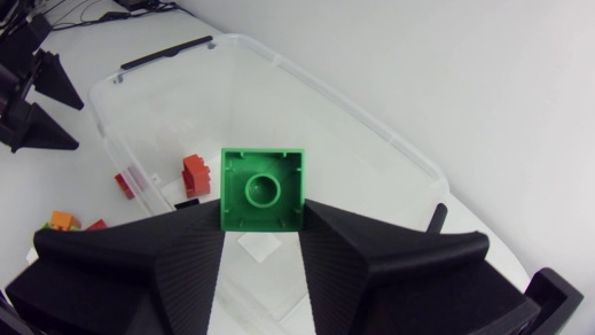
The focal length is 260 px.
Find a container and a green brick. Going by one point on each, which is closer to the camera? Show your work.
Container: pixel (216, 98), depth ≈ 31.8 cm
Green brick: pixel (261, 172), depth ≈ 10.5 cm
Comparison: 10.5 < 31.8
Closer: green brick
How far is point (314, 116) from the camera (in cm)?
25.6
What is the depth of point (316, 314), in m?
0.069
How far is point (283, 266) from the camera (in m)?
0.284
